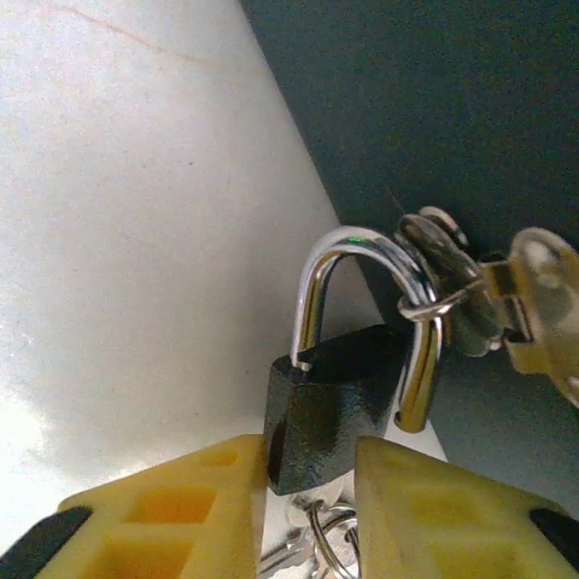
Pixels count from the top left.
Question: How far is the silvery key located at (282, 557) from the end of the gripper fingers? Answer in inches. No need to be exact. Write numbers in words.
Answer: two inches

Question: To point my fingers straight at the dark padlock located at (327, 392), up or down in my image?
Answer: up

